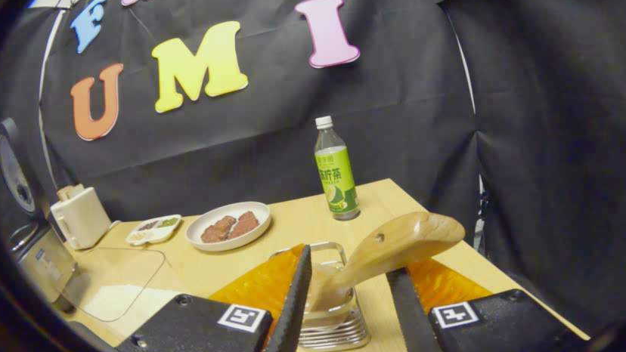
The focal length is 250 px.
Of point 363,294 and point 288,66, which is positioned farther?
point 288,66

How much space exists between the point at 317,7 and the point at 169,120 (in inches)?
26.62

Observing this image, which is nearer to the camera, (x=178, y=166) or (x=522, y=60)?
(x=522, y=60)

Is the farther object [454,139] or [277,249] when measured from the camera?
[454,139]

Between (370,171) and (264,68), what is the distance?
51.3cm

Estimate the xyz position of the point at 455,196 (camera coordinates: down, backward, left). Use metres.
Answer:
(0.100, -0.784, -0.525)

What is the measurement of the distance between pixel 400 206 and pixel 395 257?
0.37 m

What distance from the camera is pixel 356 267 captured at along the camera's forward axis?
0.12m

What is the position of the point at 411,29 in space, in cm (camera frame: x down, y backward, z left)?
(-56.8, -62.8, -32.6)

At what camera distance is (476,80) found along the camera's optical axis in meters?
0.61

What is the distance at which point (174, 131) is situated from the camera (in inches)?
28.54

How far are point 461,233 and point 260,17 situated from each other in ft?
2.95

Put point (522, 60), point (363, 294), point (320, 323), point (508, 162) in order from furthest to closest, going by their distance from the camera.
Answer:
1. point (508, 162)
2. point (522, 60)
3. point (363, 294)
4. point (320, 323)

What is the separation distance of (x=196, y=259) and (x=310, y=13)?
2.800 ft

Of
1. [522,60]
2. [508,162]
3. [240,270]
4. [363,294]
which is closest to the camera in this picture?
[363,294]

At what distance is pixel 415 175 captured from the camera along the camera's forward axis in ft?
2.49

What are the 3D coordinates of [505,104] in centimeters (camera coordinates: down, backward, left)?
(-23.7, -53.5, -58.7)

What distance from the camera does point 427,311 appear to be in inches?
2.83

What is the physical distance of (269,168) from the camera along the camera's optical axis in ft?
2.52

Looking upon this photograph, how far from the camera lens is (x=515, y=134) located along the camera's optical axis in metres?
0.54

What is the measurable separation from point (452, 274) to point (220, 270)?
1.204 feet

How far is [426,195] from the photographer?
77.7cm

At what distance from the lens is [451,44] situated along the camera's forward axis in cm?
62.2
